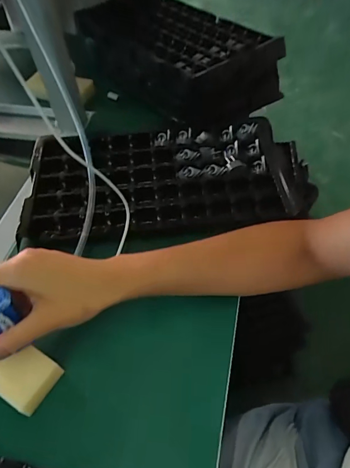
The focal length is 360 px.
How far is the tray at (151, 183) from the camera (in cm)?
50.7
